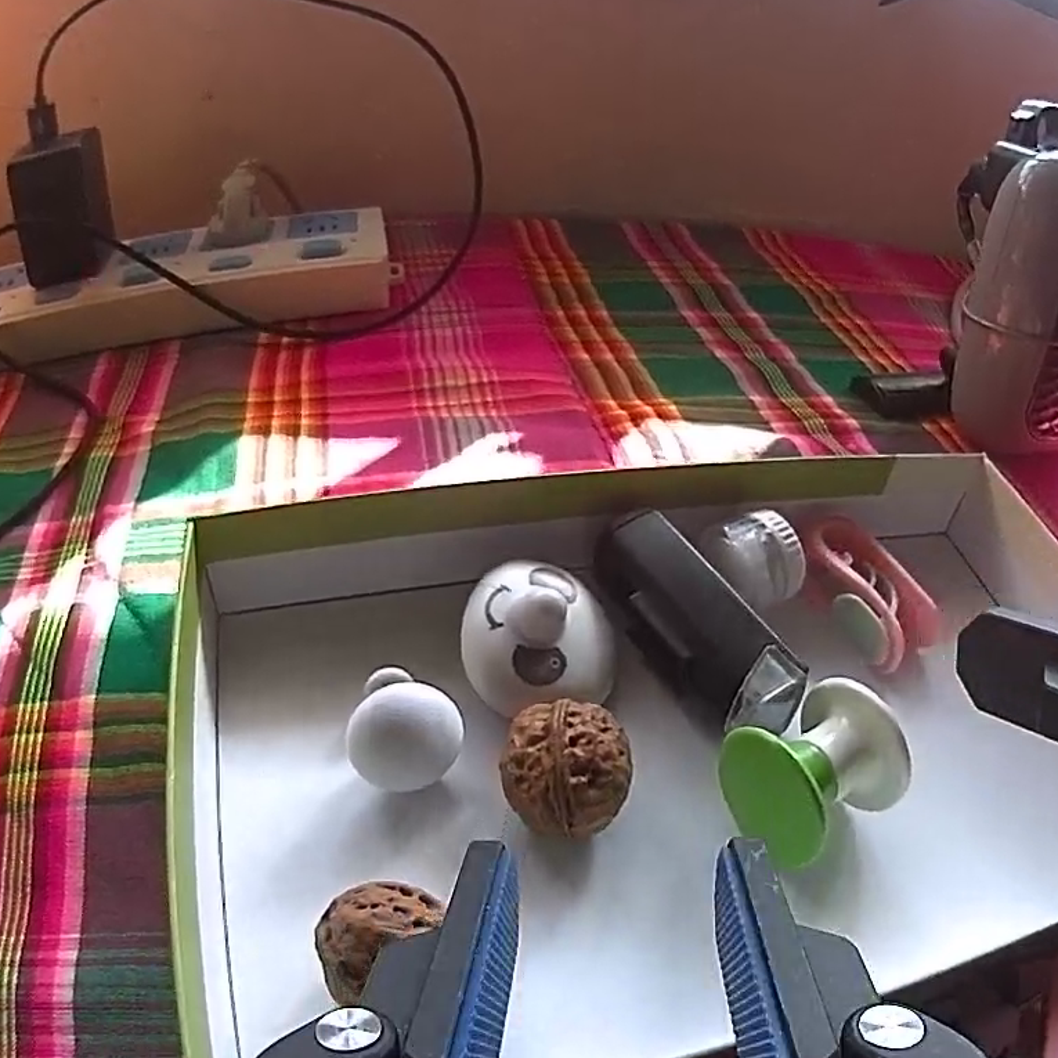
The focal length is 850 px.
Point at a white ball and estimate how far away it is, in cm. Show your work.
Pixel: (401, 735)
Opposite edges: (379, 787), (429, 685)
Size in the image = √((429 − 379)² + (787 − 685)²) = 114 px
Physical size ≈ 2.5 cm
Depth = focal length × physical size / size in the image = 850 × 2.5 / 114 = 18.6 cm
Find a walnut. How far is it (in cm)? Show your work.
Pixel: (562, 766)
Opposite edges: (555, 834), (577, 700)
Size in the image = √((577 − 555)² + (834 − 700)²) = 136 px
Physical size ≈ 2.9 cm
Depth = focal length × physical size / size in the image = 850 × 2.9 / 136 = 18.1 cm
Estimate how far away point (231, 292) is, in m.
0.314
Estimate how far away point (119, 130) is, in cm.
33.7
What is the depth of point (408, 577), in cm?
22.4
